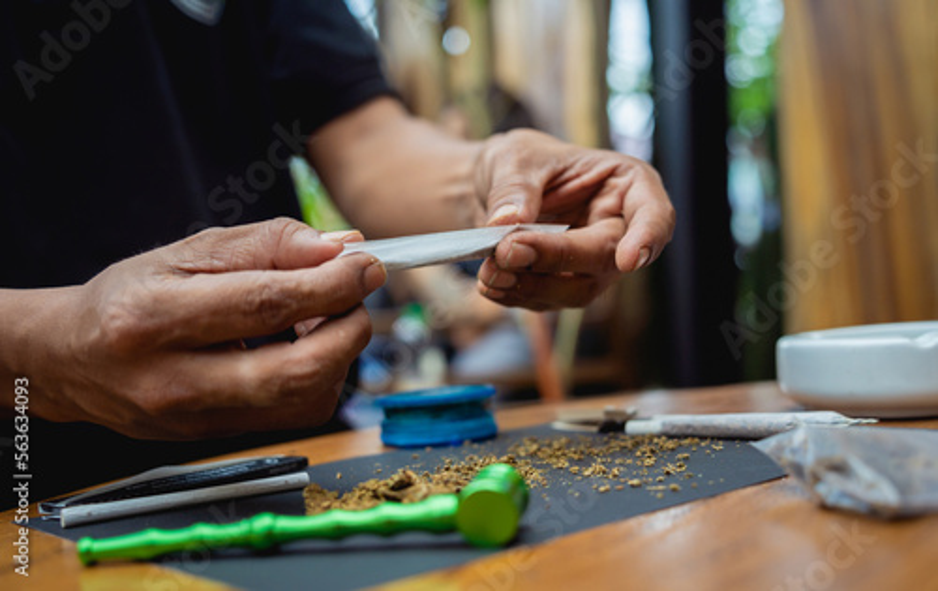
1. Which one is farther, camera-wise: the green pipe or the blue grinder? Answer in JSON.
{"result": "blue grinder"}
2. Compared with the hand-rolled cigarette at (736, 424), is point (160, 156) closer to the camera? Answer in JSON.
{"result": false}
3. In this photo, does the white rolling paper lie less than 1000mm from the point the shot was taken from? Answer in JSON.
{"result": true}
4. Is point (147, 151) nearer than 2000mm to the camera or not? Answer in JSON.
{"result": true}
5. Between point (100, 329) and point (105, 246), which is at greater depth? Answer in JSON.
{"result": "point (105, 246)"}
